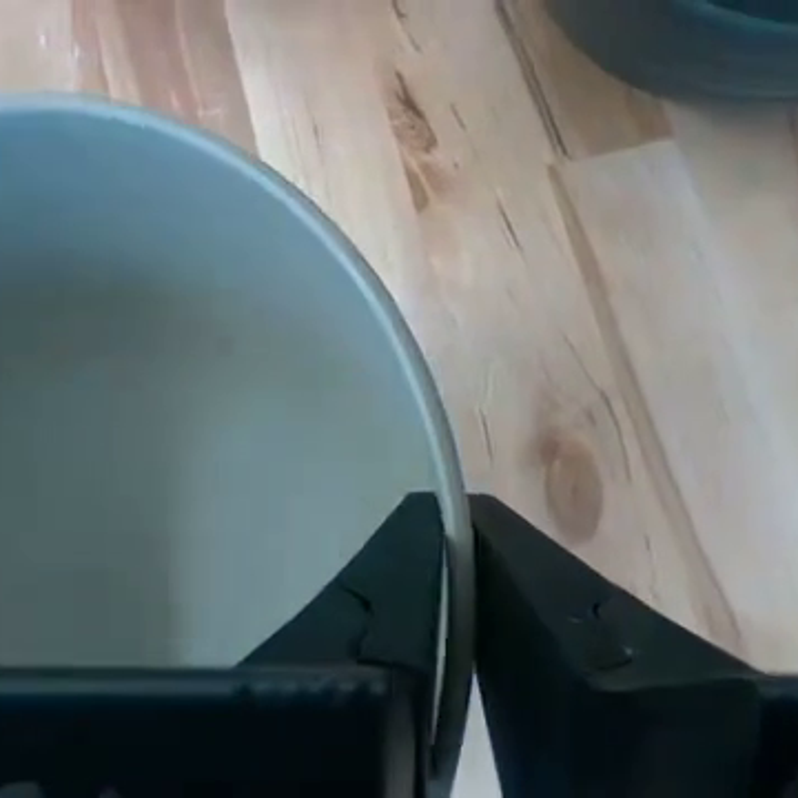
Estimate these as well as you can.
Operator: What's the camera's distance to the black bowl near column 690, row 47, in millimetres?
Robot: 175 millimeters.
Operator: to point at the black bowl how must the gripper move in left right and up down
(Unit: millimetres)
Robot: 62 millimeters right and 78 millimeters up.
